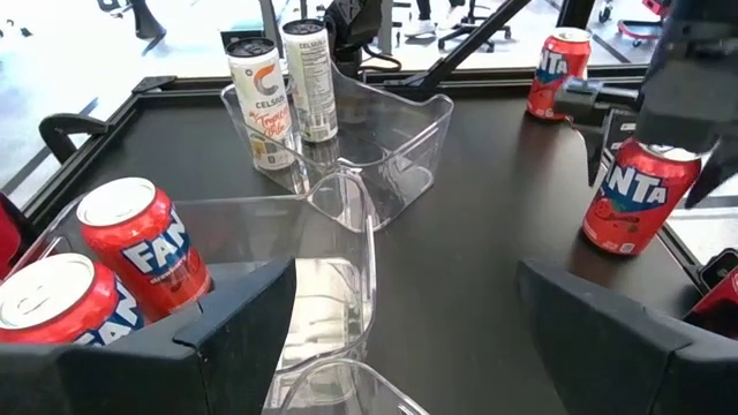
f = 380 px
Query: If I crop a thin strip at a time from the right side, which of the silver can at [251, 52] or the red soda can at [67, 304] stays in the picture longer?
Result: the red soda can
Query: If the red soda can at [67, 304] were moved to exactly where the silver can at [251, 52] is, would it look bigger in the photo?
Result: no
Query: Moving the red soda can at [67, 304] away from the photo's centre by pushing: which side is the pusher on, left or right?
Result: right
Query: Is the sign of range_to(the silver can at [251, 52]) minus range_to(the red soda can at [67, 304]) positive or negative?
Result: positive
